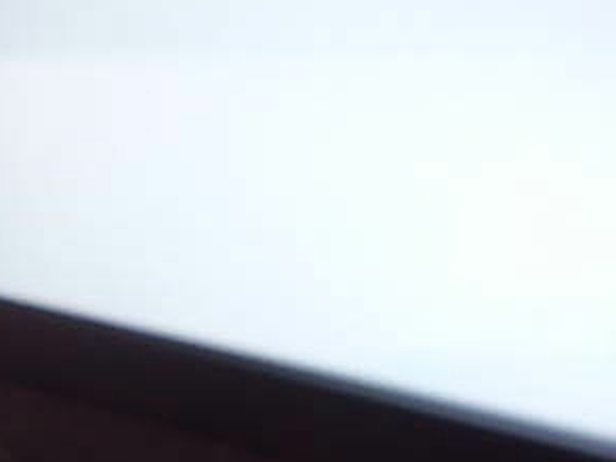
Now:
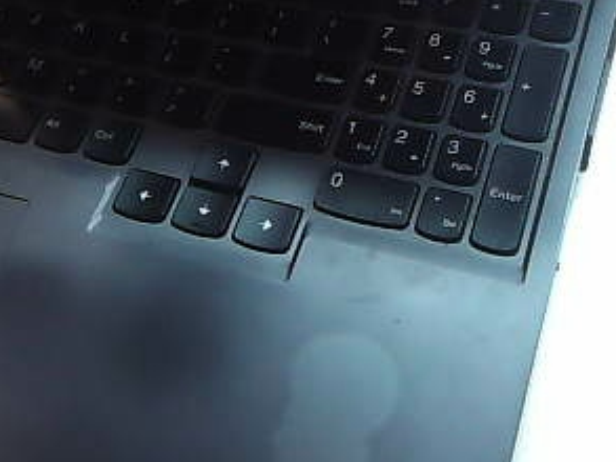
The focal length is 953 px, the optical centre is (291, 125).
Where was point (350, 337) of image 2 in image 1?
out of view
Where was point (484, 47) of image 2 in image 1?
out of view
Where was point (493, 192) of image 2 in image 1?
out of view
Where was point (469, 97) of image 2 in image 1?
out of view
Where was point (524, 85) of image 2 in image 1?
out of view
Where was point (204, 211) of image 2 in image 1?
out of view
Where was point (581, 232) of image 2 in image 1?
out of view
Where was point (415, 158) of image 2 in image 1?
out of view
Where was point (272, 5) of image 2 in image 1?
out of view
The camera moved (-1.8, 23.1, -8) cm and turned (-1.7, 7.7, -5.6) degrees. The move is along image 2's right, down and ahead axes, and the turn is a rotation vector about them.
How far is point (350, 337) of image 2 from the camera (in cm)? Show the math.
Match in image 1: out of view, so can't triangulate
Estimated depth ≈ 25.9 cm
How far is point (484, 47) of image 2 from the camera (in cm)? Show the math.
Match in image 1: out of view, so can't triangulate
Estimated depth ≈ 30.2 cm
